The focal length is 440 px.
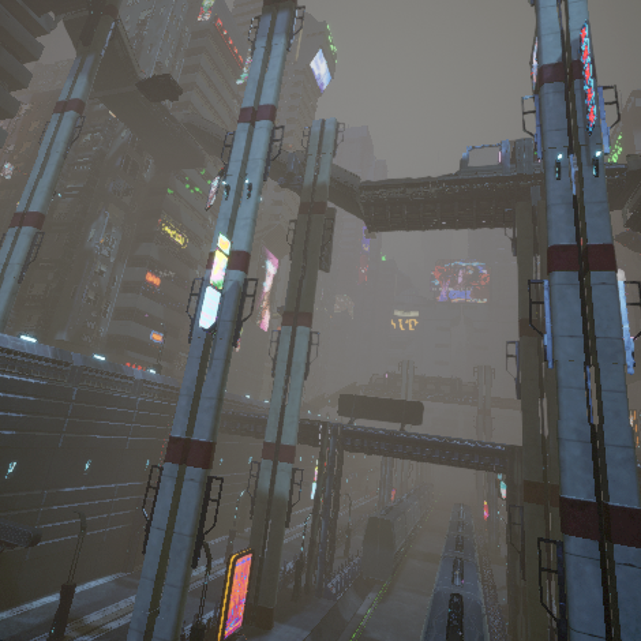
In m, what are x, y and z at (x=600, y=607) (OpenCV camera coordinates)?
(8.31, 8.46, 14.09)

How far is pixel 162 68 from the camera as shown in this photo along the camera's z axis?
48.4 m

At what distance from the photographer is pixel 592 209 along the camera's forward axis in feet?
56.0

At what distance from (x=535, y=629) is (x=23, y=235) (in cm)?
3571

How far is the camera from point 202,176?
56.0 metres

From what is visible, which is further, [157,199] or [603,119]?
[157,199]

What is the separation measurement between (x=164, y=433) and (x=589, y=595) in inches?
1196

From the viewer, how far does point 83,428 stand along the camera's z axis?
28.4 metres

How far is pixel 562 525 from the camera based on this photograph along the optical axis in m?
15.0

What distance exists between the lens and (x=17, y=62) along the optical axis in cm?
3315

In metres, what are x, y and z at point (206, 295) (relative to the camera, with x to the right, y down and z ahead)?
(-5.19, -1.21, 19.56)

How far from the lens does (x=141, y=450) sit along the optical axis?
34.0 m

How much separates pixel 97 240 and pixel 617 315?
139 ft

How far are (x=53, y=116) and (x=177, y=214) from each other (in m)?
22.0

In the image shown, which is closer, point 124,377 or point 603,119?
point 603,119

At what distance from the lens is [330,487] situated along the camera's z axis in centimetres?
3498

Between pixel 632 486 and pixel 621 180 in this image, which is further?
pixel 621 180

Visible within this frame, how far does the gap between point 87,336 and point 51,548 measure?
1980 cm

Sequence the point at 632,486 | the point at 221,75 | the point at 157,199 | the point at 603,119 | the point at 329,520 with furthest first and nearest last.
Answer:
the point at 221,75 → the point at 157,199 → the point at 329,520 → the point at 603,119 → the point at 632,486

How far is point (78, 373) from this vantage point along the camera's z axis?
2813cm

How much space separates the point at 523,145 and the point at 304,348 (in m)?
21.6

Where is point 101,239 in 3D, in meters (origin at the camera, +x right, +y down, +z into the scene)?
(-21.54, -8.07, 41.57)

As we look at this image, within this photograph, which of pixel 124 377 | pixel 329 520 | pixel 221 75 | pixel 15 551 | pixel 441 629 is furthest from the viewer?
pixel 221 75
